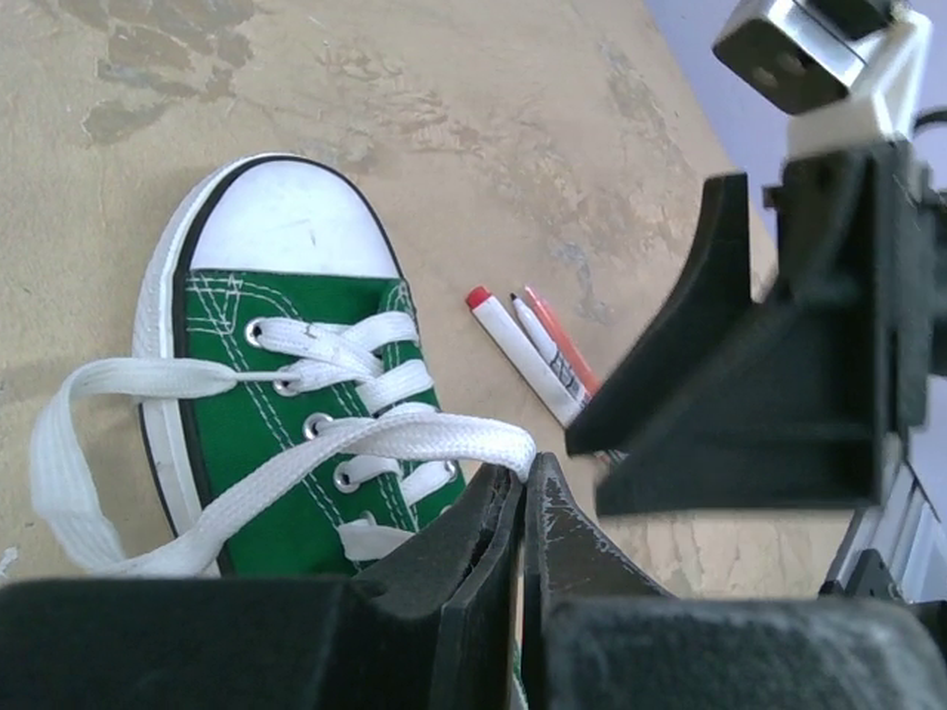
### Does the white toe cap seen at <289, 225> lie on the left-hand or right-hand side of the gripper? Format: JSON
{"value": "left"}

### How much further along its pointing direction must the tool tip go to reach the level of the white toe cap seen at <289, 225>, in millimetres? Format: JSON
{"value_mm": 91}

